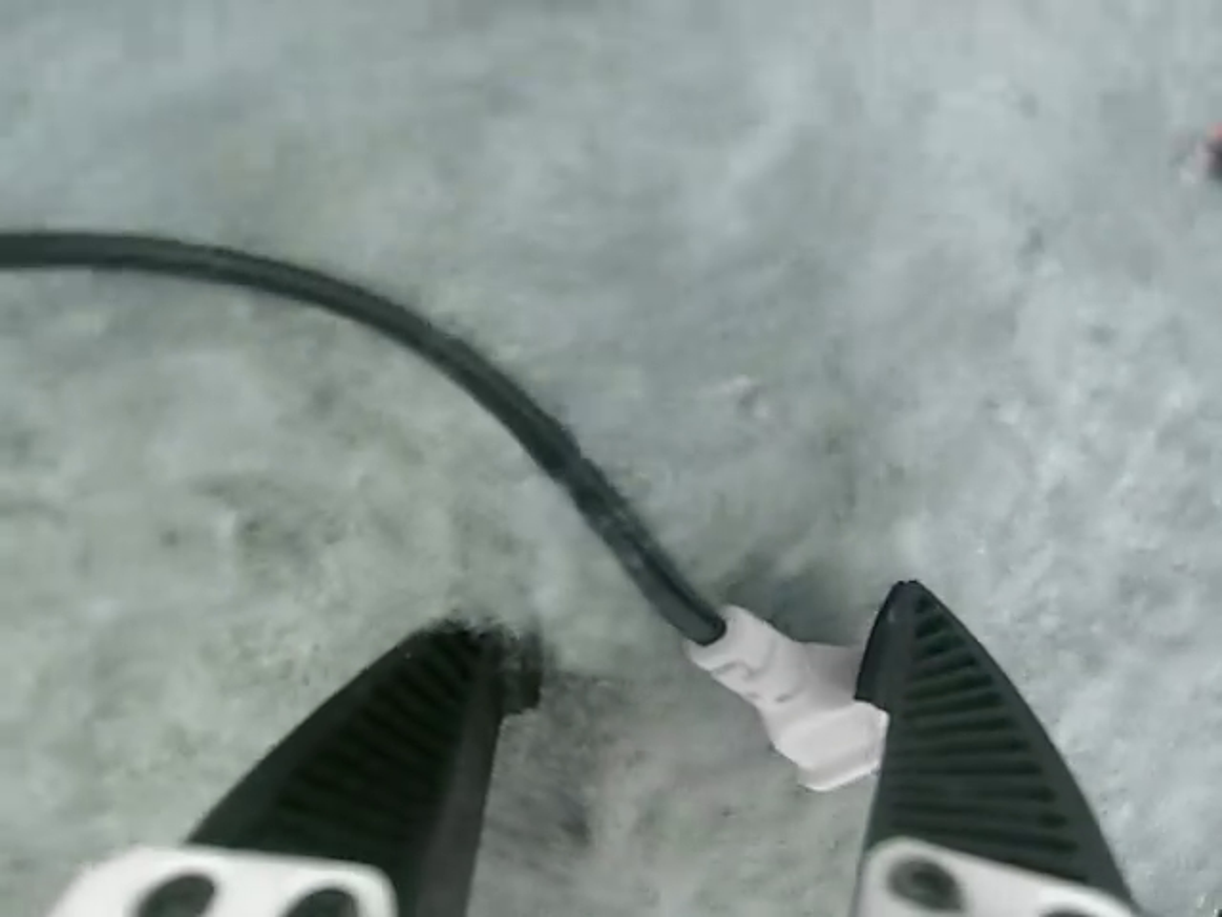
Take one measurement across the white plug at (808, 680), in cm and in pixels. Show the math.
Real span ≈ 1.7 cm
Edges: (762, 722), (846, 646)
Apparent span = sqrt((846 - 762)^2 + (722 - 646)^2) = 113 px
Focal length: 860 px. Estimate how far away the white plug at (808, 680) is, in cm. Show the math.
Depth = focal length * real span / apparent span = 860 * 1.7 / 113 = 12.9 cm
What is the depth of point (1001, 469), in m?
0.129
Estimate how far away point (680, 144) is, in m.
0.094
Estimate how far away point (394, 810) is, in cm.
8.6
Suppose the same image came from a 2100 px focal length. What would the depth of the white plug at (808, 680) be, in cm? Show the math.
Depth = focal length * real span / apparent span = 2100 * 1.7 / 113 = 31.6 cm
